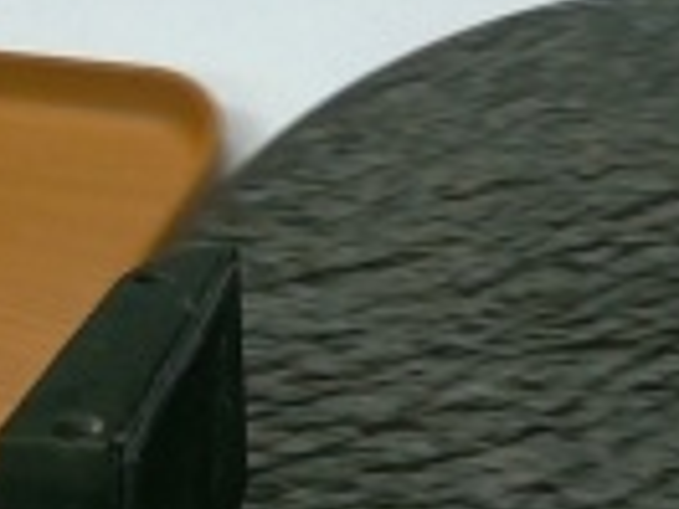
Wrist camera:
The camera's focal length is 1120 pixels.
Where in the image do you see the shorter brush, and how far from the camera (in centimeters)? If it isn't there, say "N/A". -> N/A
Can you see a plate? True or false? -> true
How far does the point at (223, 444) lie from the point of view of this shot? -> 9.2 cm
